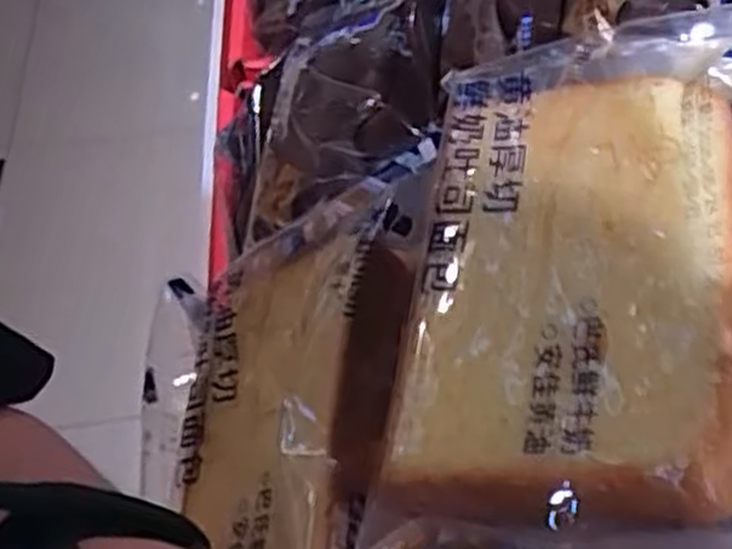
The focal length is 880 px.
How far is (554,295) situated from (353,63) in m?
0.18

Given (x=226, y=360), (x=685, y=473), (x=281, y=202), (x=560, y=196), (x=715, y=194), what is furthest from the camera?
(x=281, y=202)

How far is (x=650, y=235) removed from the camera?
19.6 cm

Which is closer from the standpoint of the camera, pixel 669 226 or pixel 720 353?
pixel 720 353

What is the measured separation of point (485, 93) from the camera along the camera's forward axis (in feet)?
0.80

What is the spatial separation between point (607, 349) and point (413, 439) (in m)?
0.05

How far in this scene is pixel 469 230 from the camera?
0.22 meters

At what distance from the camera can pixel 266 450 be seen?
258 millimetres

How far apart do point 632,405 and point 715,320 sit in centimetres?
2.5

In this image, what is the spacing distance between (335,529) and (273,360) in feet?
0.23

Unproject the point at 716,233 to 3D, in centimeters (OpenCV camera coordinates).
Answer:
(7.7, -0.9, 18.7)

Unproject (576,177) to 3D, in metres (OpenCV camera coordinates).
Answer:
(0.053, -0.024, 0.216)

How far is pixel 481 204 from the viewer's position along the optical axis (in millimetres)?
224

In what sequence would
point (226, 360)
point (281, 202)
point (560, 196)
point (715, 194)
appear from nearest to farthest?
point (715, 194) < point (560, 196) < point (226, 360) < point (281, 202)

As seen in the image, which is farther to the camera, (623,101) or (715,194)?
(623,101)

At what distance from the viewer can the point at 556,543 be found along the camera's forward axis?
7.34 inches

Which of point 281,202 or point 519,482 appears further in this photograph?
point 281,202

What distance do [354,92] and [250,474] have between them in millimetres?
151

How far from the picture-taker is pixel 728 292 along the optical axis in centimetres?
17.9

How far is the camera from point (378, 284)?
0.849 feet

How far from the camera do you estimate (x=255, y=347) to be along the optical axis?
281 mm

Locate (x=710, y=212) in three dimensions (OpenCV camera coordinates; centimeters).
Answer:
(7.8, -1.4, 19.1)
